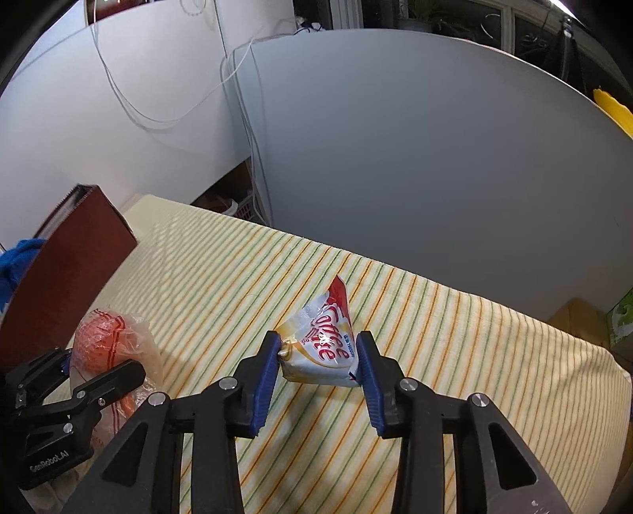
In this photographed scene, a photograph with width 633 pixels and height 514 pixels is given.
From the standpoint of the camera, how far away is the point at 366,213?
0.581m

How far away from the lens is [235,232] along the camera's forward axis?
9.06 inches

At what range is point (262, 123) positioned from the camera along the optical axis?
51.3 centimetres

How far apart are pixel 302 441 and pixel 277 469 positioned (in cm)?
2.4

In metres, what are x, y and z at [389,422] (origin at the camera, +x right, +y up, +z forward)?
(0.023, -0.047, 0.064)

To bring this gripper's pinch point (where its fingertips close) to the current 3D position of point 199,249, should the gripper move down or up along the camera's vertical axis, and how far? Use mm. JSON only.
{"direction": "up", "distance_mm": 61}

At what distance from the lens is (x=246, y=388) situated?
7.7 centimetres

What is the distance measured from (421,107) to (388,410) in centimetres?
44.4

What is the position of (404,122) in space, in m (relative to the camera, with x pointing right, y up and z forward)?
(0.158, 0.274, 0.360)

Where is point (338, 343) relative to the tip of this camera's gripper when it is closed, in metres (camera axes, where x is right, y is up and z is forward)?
(0.009, 0.004, -0.016)

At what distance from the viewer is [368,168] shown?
47.9 cm

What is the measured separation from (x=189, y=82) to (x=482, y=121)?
567 millimetres

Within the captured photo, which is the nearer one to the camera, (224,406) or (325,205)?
(224,406)

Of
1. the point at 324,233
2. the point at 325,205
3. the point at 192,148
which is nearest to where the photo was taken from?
the point at 192,148

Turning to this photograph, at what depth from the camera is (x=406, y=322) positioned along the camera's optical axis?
0.154m

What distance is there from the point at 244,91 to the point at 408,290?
0.589 metres

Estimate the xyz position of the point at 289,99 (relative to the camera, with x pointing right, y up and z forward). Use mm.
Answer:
(-60, 379, 431)

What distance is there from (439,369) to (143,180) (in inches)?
21.48

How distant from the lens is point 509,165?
0.983 ft

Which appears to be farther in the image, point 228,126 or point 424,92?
point 228,126

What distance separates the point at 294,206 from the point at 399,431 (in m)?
0.687

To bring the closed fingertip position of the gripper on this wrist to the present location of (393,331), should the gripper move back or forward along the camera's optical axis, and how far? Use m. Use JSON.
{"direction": "forward", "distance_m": 0.022}

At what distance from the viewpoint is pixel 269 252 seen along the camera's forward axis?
0.207 metres

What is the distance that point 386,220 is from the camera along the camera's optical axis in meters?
0.561

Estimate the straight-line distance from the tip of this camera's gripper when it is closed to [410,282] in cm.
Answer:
8.5

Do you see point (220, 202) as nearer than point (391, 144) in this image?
No

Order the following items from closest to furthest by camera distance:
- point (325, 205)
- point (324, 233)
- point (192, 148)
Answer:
point (192, 148) < point (325, 205) < point (324, 233)
